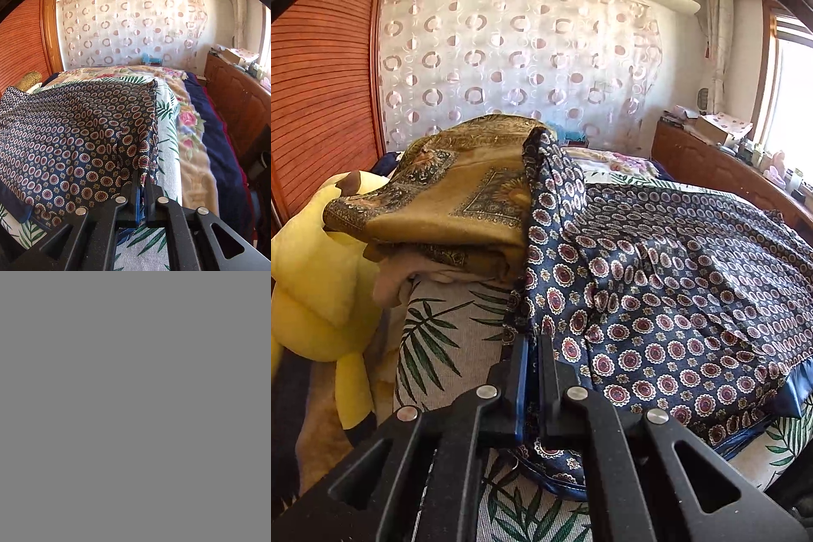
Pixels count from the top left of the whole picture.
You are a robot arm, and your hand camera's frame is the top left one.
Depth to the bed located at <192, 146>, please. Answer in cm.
Around 58.8 cm.

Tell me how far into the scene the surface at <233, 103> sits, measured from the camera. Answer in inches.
Approximately 41.8 in.

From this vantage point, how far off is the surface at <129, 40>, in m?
Around 1.586 m.

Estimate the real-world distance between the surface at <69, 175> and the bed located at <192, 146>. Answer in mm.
563 mm

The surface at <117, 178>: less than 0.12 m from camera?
no

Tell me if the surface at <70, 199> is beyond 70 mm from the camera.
yes

